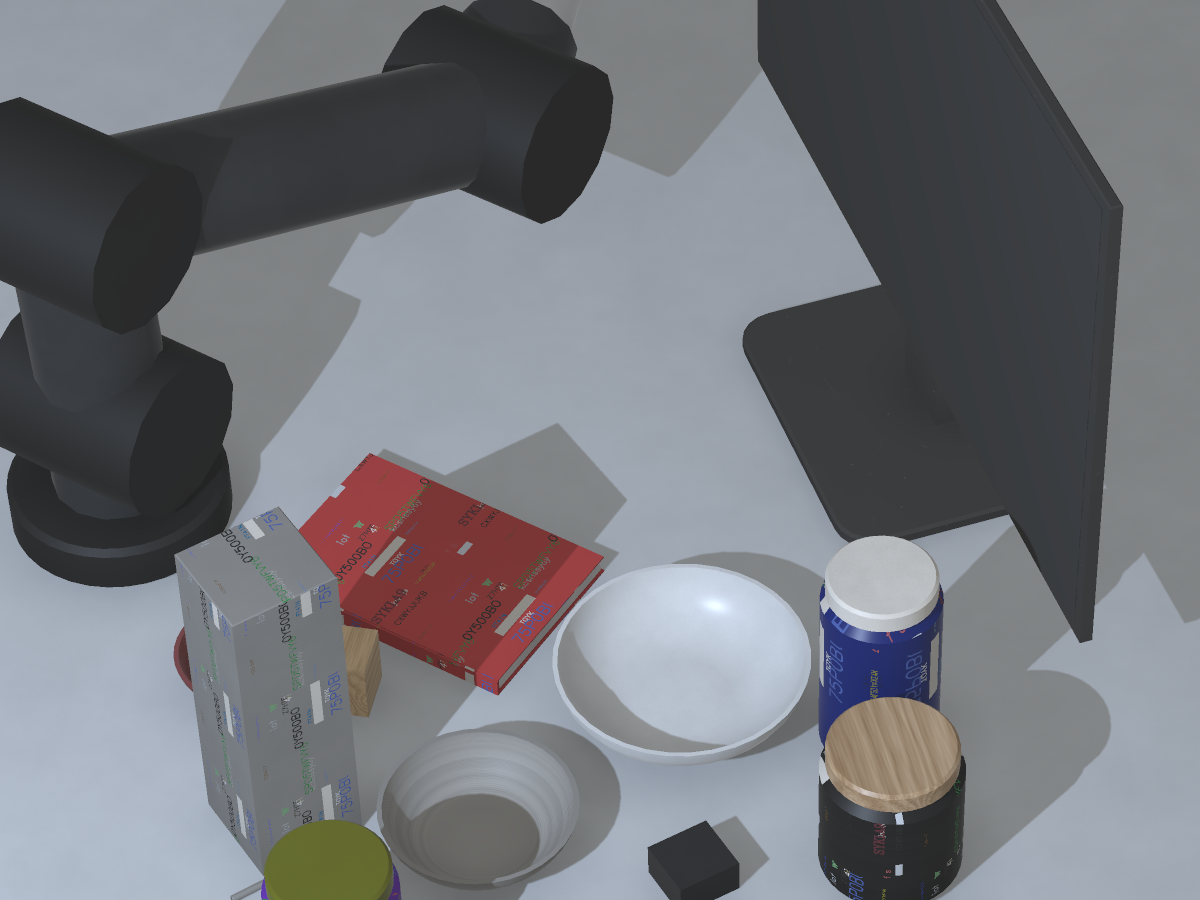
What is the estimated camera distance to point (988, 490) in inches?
114.65

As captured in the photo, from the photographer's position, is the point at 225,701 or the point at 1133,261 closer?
the point at 225,701

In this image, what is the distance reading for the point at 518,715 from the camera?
280.3cm

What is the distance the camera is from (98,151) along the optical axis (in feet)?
8.872

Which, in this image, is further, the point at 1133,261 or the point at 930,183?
the point at 1133,261

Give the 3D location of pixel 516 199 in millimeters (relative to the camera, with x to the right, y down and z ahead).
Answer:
(-53, -159, 2921)

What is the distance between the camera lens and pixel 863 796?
2622 mm

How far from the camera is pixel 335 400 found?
3.000 meters

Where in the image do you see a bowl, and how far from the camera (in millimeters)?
(681, 663), 2824 millimeters

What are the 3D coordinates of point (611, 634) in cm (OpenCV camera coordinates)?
(0.7, 11.4, 282.7)

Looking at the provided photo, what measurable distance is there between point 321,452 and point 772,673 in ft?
1.163

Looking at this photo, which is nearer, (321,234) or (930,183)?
(930,183)

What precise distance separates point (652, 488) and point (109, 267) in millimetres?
425

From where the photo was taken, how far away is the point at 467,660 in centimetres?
281.8

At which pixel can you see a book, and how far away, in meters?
(446, 572), 2.871 meters

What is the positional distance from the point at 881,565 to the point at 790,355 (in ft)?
1.127

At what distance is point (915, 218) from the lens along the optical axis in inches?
112.06

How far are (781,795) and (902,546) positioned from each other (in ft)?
0.572

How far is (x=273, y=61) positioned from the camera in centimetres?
324.1
